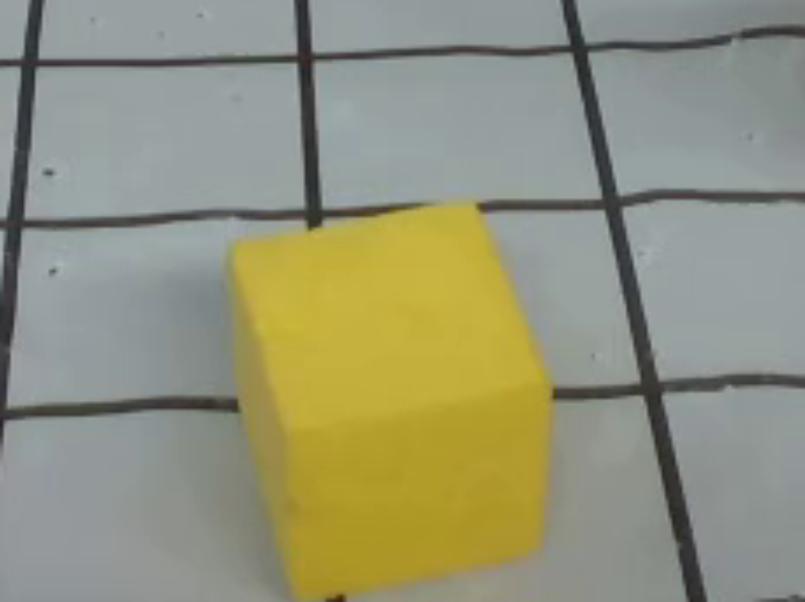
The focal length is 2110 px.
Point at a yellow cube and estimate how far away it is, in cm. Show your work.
Location: (390, 393)
Opposite edges: (362, 220), (429, 578)
Span in pixels = √((429 - 362)² + (578 - 220)²) = 364 px
Real span ≈ 4.9 cm
Depth = focal length × real span / span in pixels = 2110 × 4.9 / 364 = 28.4 cm
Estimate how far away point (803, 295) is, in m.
0.325
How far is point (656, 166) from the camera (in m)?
0.347
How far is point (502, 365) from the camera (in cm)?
27.0
